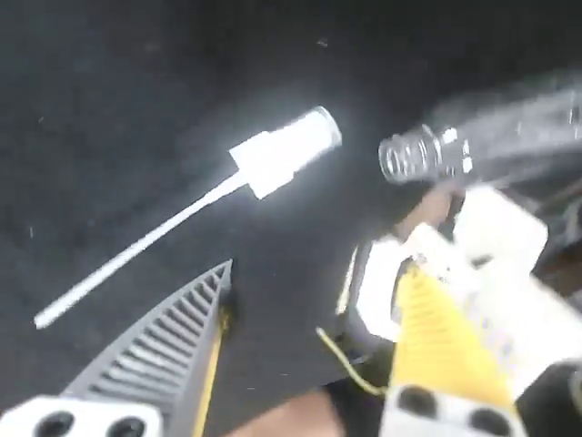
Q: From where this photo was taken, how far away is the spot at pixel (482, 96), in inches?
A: 7.1
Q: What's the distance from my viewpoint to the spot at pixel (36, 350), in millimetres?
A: 207
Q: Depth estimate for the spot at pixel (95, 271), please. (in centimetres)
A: 19.1
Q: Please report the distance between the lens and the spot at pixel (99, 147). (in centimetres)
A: 16.4
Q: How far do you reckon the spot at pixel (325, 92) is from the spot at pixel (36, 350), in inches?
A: 7.3
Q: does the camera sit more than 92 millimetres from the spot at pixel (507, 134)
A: Yes
